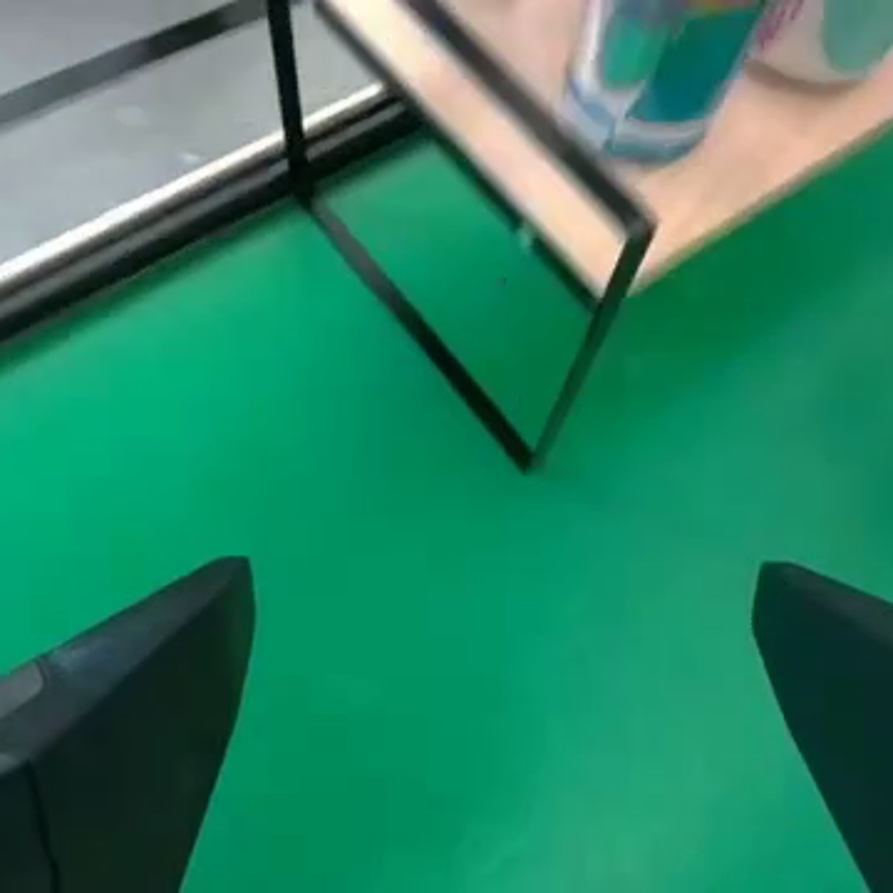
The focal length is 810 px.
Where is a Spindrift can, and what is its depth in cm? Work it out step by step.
Pixel: (661, 53)
Edges: (569, 80), (730, 80)
Size in the image = 730 - 569 = 161 px
Actual size ≈ 5.0 cm
Distance = focal length · actual size / size in the image = 810 · 5.0 / 161 = 25.2 cm
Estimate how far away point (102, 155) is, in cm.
151.4
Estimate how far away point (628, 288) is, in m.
0.245
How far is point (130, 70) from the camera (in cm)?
159.0
